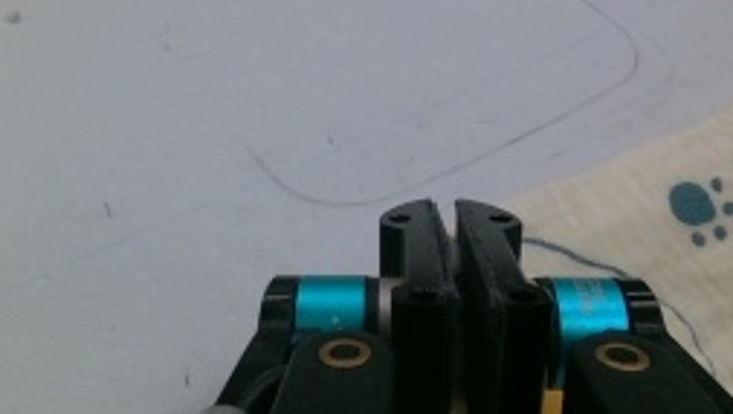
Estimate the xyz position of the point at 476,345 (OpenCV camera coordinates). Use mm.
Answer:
(15, 19, 84)

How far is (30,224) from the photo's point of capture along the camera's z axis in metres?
0.17

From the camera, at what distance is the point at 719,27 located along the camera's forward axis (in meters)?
0.24

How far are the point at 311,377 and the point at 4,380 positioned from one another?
0.351 ft

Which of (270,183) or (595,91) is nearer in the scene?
(270,183)

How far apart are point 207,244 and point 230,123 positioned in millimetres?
46

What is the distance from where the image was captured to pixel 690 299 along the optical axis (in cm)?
15.3

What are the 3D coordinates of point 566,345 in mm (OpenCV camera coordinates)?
(25, 17, 78)

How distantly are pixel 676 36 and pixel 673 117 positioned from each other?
0.155 ft

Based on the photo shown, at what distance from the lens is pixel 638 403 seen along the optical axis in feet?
0.20

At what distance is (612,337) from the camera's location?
7.2cm

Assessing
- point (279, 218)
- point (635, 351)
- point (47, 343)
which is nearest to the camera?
point (635, 351)

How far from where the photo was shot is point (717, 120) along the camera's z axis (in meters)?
0.20

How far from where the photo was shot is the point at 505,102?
0.20 meters

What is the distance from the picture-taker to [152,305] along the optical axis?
15.3cm

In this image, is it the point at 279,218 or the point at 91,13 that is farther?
the point at 91,13

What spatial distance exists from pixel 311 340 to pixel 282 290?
0.045 ft

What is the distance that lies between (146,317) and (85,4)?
13.9 cm

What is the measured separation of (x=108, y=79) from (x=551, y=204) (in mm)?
144

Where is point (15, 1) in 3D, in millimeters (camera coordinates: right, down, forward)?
(-127, -75, 232)

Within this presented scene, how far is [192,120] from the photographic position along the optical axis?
195 millimetres

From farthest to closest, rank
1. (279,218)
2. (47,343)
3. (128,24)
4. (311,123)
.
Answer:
(128,24) → (311,123) → (279,218) → (47,343)
